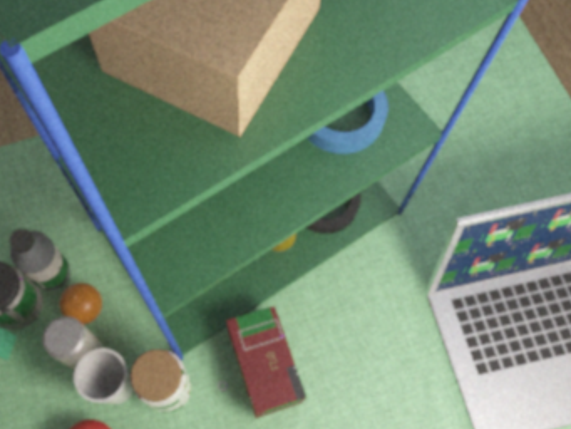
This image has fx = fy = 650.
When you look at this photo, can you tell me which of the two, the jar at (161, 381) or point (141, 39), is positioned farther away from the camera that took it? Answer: the jar at (161, 381)
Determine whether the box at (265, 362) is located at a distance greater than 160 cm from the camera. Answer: no
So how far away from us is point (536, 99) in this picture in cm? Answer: 111.8 cm
